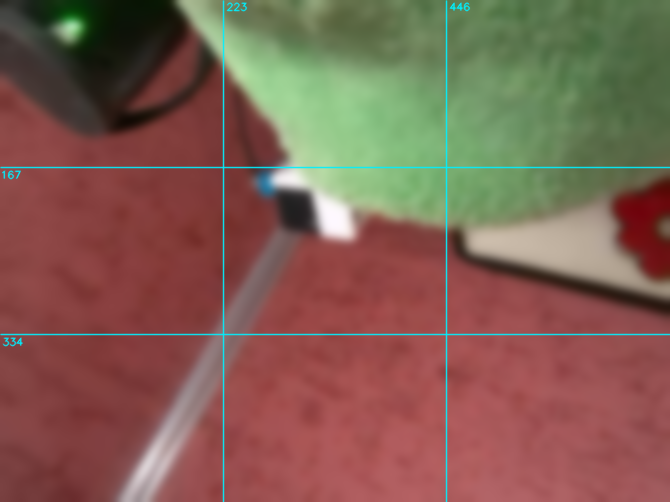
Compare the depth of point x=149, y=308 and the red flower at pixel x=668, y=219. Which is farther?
Point x=149, y=308 is further.
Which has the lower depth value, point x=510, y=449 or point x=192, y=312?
Closer: point x=510, y=449
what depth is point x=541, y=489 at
Estimated at 44.5 cm.
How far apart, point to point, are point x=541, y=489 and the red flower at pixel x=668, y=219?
They're about 33.0 cm apart.
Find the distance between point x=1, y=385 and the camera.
Depth: 56.4 cm.
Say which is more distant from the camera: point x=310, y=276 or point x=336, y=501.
Looks like point x=310, y=276.
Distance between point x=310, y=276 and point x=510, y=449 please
The distance is about 39.2 cm.
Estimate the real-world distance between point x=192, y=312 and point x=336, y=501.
It comes to 33.6 cm.
